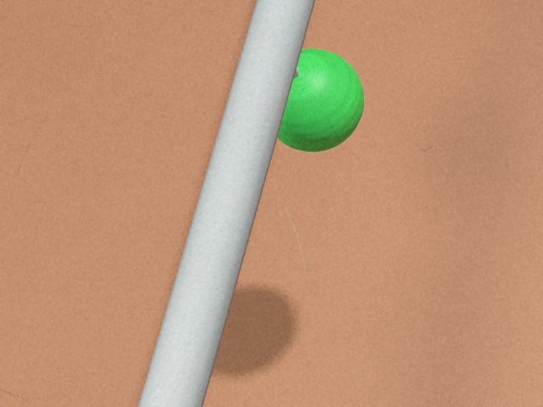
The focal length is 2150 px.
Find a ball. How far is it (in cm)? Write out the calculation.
Position in the image: (321, 103)
Edges: (312, 151), (339, 55)
Apparent span = √((339 - 312)² + (151 - 55)²) = 100 px
Physical span ≈ 3.8 cm
Depth = focal length × physical span / apparent span = 2150 × 3.8 / 100 = 81.7 cm
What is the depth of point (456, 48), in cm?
99.6
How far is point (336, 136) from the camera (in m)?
0.81
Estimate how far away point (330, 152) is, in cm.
98.7
